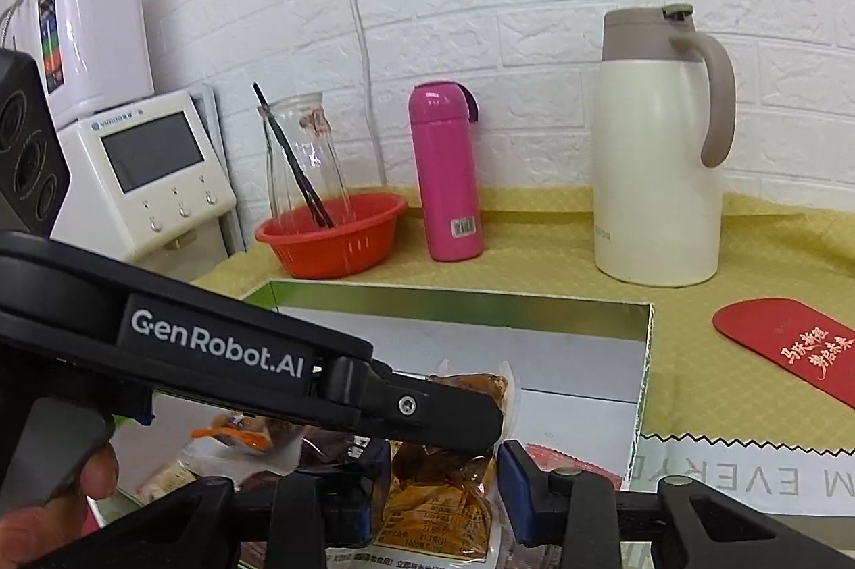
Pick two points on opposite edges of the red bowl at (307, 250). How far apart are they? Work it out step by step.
True span ≈ 14.1 cm
Edges: (274, 252), (395, 225)
Apparent span = √((395 - 274)² + (252 - 225)²) = 124 px
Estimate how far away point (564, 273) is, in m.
0.489
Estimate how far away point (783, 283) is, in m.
0.409
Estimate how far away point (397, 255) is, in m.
0.599
